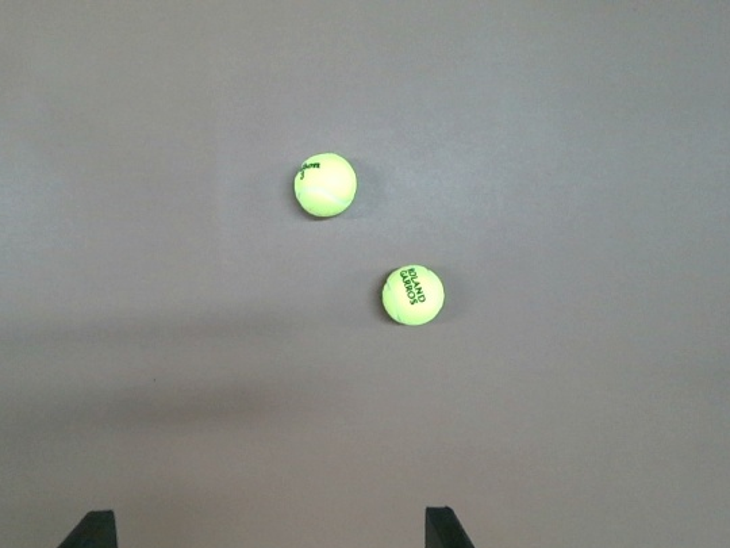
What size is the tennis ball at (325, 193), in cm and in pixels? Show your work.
True size ≈ 6.6 cm
Edge pixels: (325, 153), (325, 217)
Size in the image = 217 - 153 = 64 px
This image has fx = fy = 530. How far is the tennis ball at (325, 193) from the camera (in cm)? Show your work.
Distance from the camera = focal length * true size / size in the image = 530 * 6.6 / 64 = 54.7 cm
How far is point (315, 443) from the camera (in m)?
0.654
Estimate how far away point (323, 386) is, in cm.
64.3
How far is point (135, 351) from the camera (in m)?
0.638
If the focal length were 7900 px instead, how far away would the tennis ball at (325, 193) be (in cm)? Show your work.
Distance from the camera = focal length * true size / size in the image = 7900 * 6.6 / 64 = 814.7 cm
